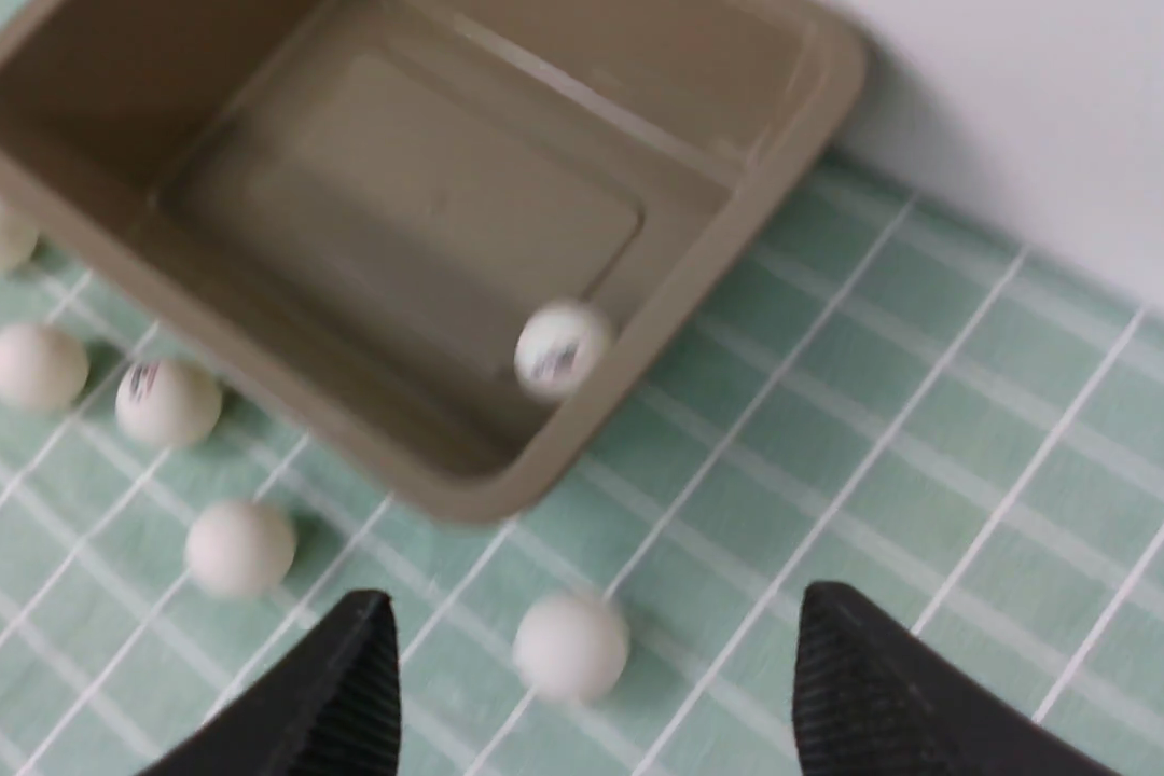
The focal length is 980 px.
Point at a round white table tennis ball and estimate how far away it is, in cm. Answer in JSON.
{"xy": [35, 359], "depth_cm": 41.1}
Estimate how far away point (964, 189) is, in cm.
37.9
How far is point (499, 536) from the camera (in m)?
0.39
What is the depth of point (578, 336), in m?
0.37
